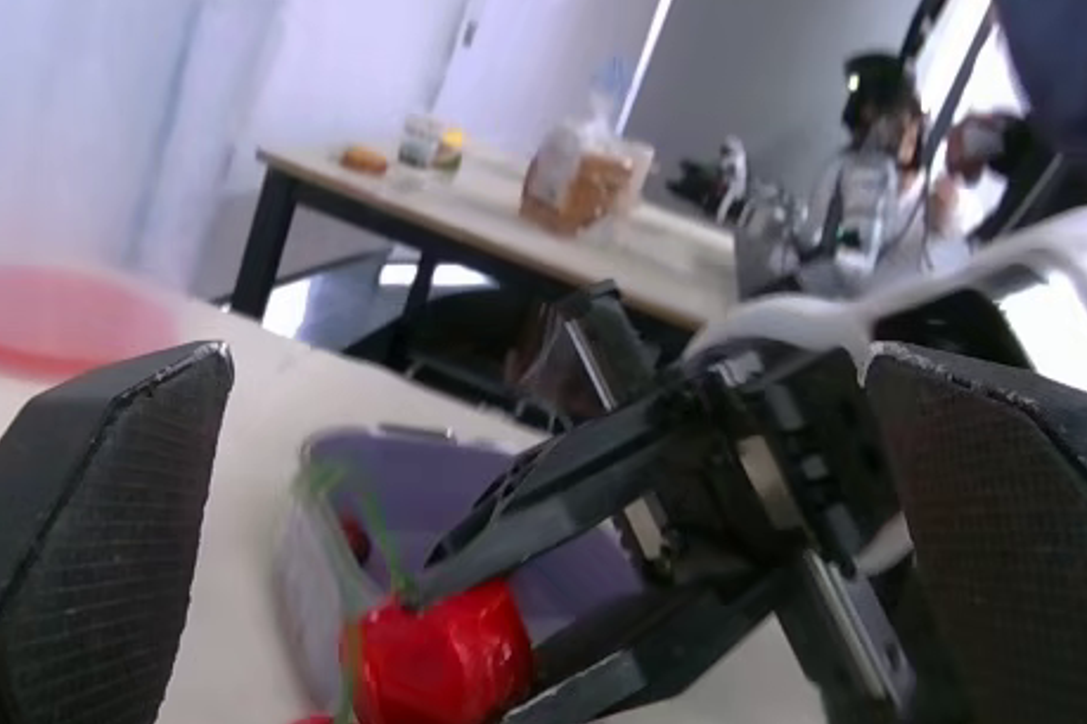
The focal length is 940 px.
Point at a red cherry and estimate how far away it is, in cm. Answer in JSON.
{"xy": [444, 670], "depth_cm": 12.2}
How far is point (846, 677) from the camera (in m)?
0.16
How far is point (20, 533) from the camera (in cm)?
6.2
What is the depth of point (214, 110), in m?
0.59
